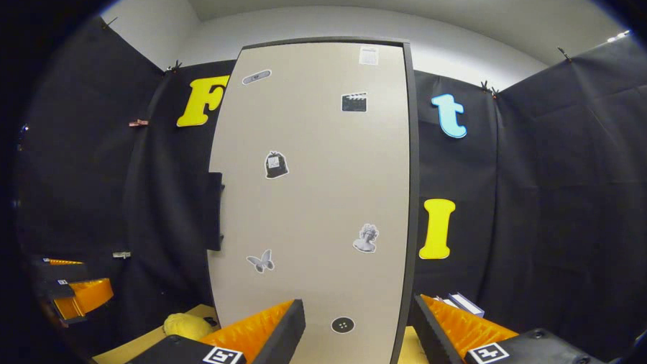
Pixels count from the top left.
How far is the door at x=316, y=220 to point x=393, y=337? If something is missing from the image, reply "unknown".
26.8 centimetres
